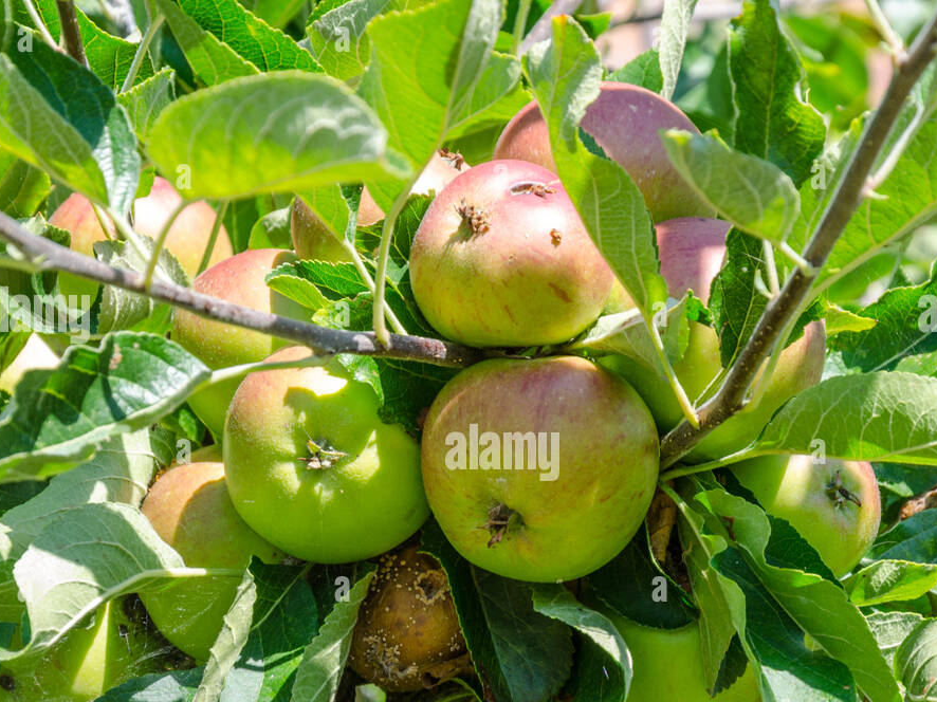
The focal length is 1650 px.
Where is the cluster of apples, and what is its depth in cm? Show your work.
Position in the image: (487, 426)
Opposite edges: (190, 399), (871, 474)
Size in pixels = sqrt((871 - 190)**2 + (474 - 399)**2) = 685 px
Actual size ~ 21.6 cm
Distance from the camera = focal length * actual size / size in pixels = 1650 * 21.6 / 685 = 52.0 cm
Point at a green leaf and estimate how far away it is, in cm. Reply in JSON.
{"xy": [67, 416], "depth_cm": 43.9}
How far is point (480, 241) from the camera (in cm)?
49.1
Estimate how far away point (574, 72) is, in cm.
44.8
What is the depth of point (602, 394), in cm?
49.7
